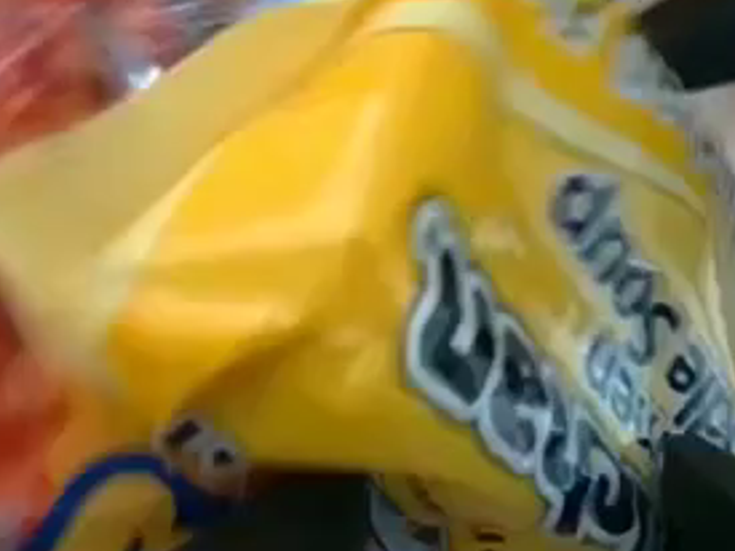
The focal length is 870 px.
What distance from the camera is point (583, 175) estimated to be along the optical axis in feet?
0.28

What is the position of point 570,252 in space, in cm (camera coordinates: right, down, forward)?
(2.0, -0.2, 8.5)

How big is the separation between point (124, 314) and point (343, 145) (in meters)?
0.02

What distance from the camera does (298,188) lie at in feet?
0.23

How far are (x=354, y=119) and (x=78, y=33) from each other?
0.140 ft

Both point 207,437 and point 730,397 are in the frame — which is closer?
point 207,437

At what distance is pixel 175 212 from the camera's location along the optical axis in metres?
0.07

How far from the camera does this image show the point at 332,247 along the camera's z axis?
2.68 inches

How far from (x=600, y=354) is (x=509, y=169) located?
0.88 inches

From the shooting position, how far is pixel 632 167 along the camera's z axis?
9.1cm

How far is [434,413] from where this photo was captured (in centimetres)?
7.2

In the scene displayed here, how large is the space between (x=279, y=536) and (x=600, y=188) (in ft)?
0.15

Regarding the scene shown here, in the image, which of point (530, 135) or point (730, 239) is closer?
point (530, 135)

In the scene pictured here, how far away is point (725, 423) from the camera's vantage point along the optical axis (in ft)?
0.34

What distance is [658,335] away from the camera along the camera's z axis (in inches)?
3.72

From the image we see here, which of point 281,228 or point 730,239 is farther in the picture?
point 730,239

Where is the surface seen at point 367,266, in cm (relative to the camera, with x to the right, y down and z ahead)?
(0.0, -0.1, 6.8)

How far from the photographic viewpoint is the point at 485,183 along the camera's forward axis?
0.253ft

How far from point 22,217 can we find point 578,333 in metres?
0.05

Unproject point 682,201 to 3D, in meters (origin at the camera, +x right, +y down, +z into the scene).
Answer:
(0.036, -0.008, 0.097)

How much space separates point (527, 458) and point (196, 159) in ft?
0.13
